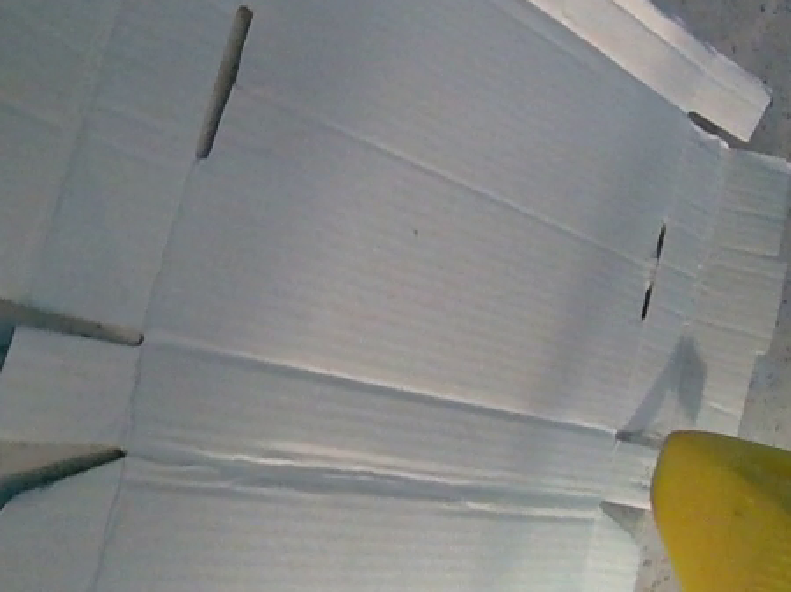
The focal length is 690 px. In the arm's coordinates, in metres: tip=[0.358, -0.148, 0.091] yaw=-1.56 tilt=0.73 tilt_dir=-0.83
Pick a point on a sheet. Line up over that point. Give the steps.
Sheet: pixel (408, 199)
Going straight down, the gripper lands at: (125, 357)
Offset right in the image ≈ 0.084 m
Offset up in the image ≈ 0.037 m
Image right, in the arm's axes = (cos(yaw), sin(yaw)) = (cos(-1.56), sin(-1.56)) = (0.011, -1.000)
Image up, in the arm's axes = (-sin(yaw), cos(yaw)) = (1.000, 0.011)
Move = offset right × image right + offset up × image up = 0.084 × (0.011, -1.000) + 0.037 × (1.000, 0.011) = (0.038, -0.084) m
New position = tip + move = (0.358, -0.148) + (0.038, -0.084) = (0.396, -0.232) m
Length of the move = √(0.038² + (-0.084)²) = 0.092 m
Lined up already (within 0.02 m)? 0.092 ≥ 0.02, so no
